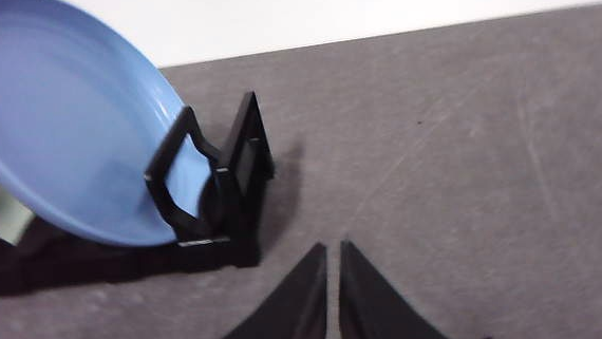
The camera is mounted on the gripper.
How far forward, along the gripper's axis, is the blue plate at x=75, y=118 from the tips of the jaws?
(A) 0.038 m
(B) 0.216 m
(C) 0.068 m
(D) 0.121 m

(B) 0.216 m

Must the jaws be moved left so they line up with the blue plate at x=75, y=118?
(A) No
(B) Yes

(B) Yes

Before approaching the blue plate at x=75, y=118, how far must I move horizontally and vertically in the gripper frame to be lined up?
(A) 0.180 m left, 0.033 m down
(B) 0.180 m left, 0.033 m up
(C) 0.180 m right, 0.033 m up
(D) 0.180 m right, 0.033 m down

(A) 0.180 m left, 0.033 m down

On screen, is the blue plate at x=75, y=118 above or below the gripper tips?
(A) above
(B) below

(A) above

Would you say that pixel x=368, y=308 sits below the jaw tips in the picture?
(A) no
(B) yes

(B) yes

